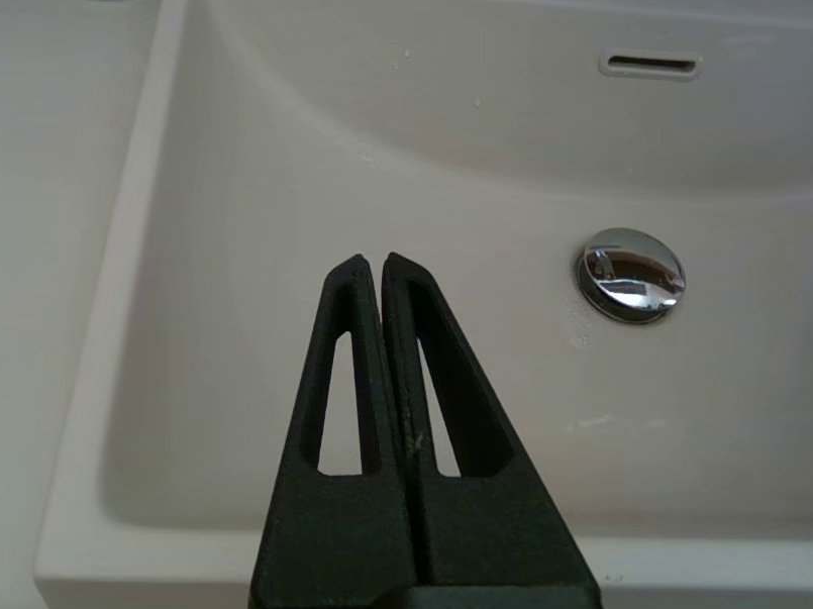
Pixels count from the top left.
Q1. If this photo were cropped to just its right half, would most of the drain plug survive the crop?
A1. yes

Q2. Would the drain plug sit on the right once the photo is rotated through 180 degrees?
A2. no

